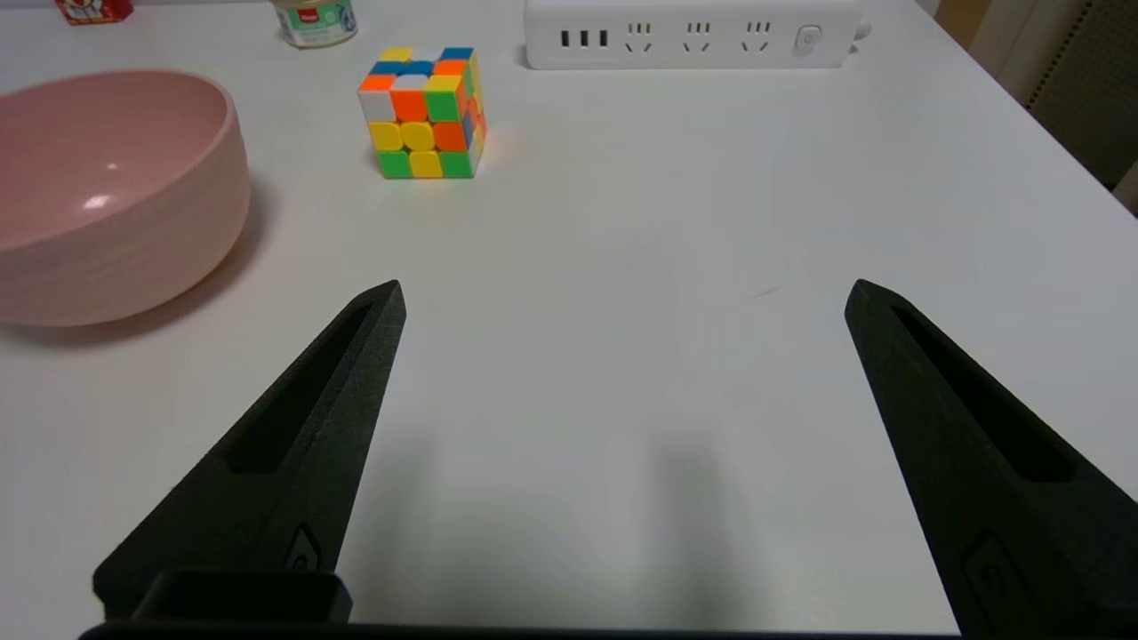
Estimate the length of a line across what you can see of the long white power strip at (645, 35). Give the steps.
Real span ≈ 24.1 cm
Opposite edges: (524, 35), (857, 35)
Apparent span = 857 - 524 = 333 px
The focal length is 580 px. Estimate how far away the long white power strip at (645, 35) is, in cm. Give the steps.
Distance = focal length · real span / apparent span = 580 · 24.1 / 333 = 42.0 cm
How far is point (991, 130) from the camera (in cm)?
36.7
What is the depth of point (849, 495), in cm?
20.9
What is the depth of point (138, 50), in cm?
50.3
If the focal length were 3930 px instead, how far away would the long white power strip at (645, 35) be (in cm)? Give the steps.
Distance = focal length · real span / apparent span = 3930 · 24.1 / 333 = 284.4 cm
